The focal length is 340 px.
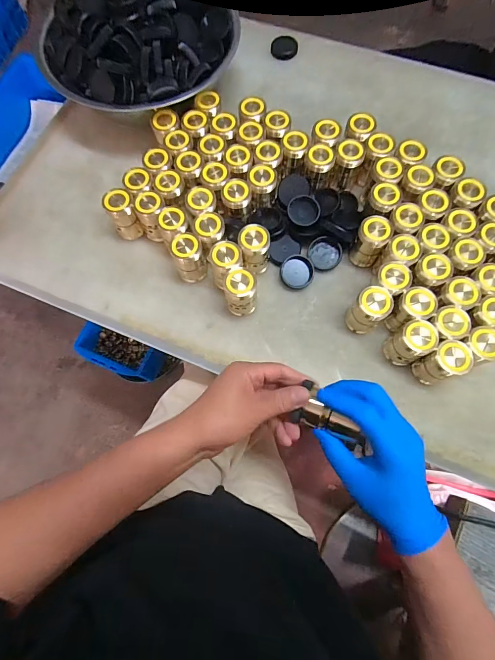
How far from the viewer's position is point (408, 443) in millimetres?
310

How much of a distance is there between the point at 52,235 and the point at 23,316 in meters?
1.008

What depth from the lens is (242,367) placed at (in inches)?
13.64

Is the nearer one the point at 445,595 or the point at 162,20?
the point at 445,595

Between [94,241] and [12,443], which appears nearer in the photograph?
[94,241]

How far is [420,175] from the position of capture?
426 mm

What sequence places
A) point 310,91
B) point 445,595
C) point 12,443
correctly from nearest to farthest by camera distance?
point 445,595 → point 310,91 → point 12,443

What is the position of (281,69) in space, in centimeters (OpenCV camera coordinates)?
(5.7, -43.1, 56.4)

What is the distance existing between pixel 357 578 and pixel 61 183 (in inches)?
46.32

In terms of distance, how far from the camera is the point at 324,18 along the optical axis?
1.589 metres

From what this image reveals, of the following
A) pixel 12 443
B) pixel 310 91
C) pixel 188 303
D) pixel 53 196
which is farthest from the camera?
pixel 12 443

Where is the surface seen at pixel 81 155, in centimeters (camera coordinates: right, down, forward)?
(-25.0, -26.4, 51.7)

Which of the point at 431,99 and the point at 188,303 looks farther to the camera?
the point at 431,99

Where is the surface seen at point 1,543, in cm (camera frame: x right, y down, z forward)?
(-20.1, 17.5, 28.0)

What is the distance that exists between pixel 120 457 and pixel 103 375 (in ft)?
3.135

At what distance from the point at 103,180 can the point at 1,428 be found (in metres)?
1.028

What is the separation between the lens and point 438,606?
0.298 metres

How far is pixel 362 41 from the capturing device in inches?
65.58

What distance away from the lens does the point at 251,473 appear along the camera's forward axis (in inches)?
20.70

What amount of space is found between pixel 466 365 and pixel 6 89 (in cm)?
117.3

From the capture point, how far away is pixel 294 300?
447 mm

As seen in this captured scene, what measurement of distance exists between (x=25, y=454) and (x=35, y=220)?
37.13 inches

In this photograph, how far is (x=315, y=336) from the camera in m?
0.433
